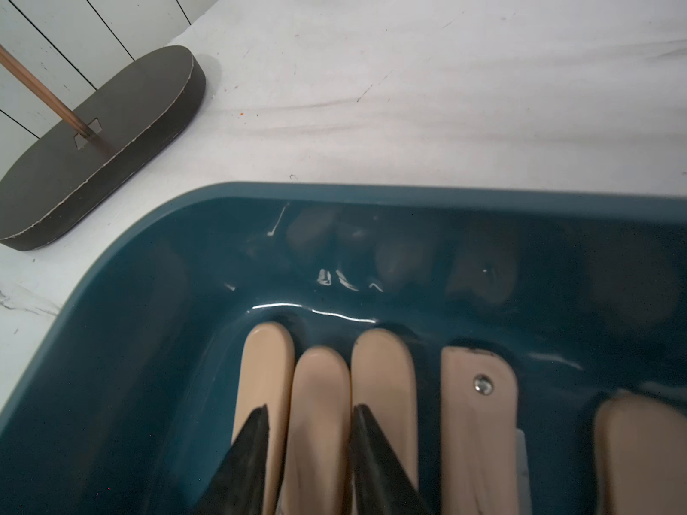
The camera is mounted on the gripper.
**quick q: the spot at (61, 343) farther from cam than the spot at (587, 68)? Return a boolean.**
false

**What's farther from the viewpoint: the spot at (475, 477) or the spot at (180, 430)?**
the spot at (180, 430)

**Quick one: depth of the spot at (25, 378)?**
about 0.072 meters

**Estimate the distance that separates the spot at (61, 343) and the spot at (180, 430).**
about 0.060 meters

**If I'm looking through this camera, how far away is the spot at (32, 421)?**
about 0.072 meters

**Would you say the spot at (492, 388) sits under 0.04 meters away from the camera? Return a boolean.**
false

